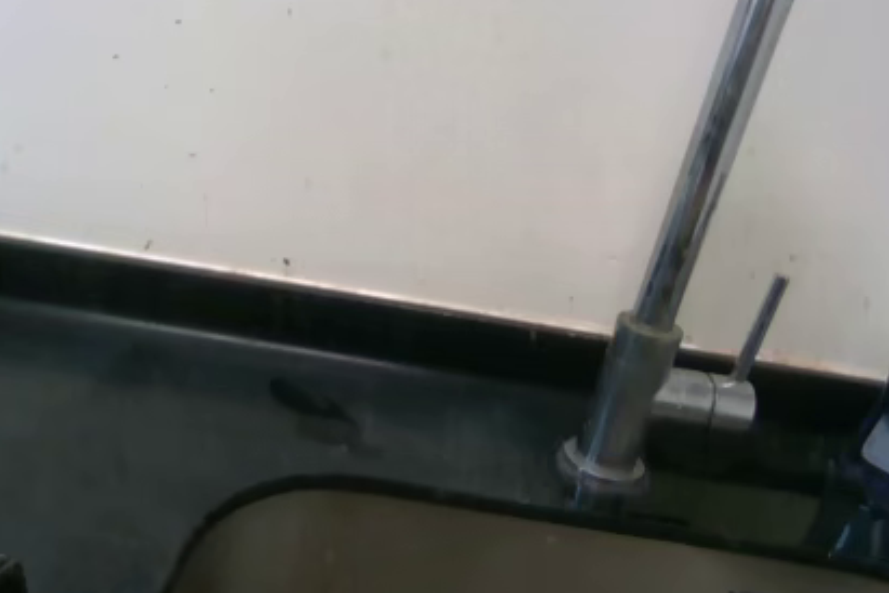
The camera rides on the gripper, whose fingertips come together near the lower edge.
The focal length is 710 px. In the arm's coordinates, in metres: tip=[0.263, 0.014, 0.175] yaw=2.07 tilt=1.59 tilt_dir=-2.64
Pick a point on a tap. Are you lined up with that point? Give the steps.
Tap: at (645, 388)
Going straight down, the gripper lands: below the picture
Error right in the picture ~ 0.160 m
Error up in the picture ~ 0.272 m
Picture right, in the arm's axes = (cos(yaw), sin(yaw)) = (cos(2.07), sin(2.07)) = (-0.479, 0.878)
Picture up, in the arm's axes = (-sin(yaw), cos(yaw)) = (-0.878, -0.479)
Move = error right * picture right + error up * picture up = 0.160 * (-0.479, 0.878) + 0.272 * (-0.878, -0.479) = (-0.315, 0.010) m
Target = tip + move = (0.263, 0.014) + (-0.315, 0.010) = (-0.052, 0.024) m
Length of the move = sqrt((-0.315)**2 + 0.010**2) = 0.315 m
Lined up (within 0.02 m)? 0.315 >= 0.02, so no
